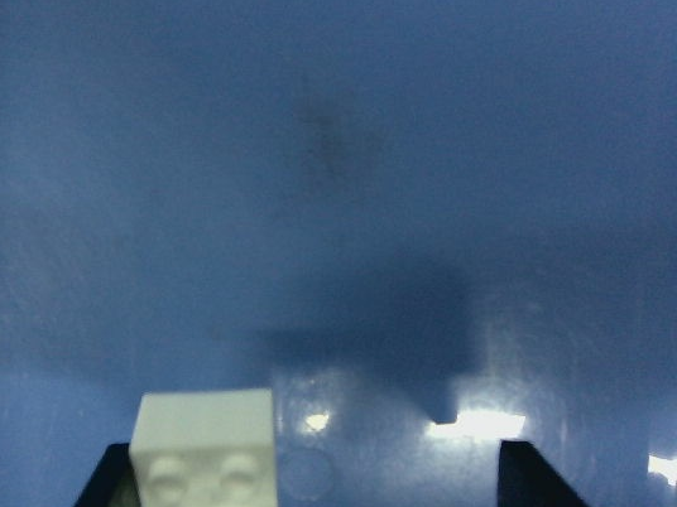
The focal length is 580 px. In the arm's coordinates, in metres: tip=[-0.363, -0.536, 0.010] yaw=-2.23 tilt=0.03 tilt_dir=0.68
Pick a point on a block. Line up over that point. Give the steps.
Block: pixel (201, 445)
Going straight down, the gripper lands at: (319, 434)
Offset right in the picture ≈ -0.027 m
Offset up in the picture ≈ 0.014 m
Picture right, in the arm's axes = (cos(yaw), sin(yaw)) = (cos(-2.23), sin(-2.23)) = (-0.612, -0.790)
Picture up, in the arm's axes = (-sin(yaw), cos(yaw)) = (0.790, -0.612)
Move = offset right × picture right + offset up × picture up = -0.027 × (-0.612, -0.790) + 0.014 × (0.790, -0.612) = (0.028, 0.013) m
Goal = tip + move = (-0.363, -0.536) + (0.028, 0.013) = (-0.335, -0.523) m
Length of the move = √(0.028² + 0.013²) = 0.031 m
Lined up before moving (within 0.02 m)? 0.031 ≥ 0.02, so no
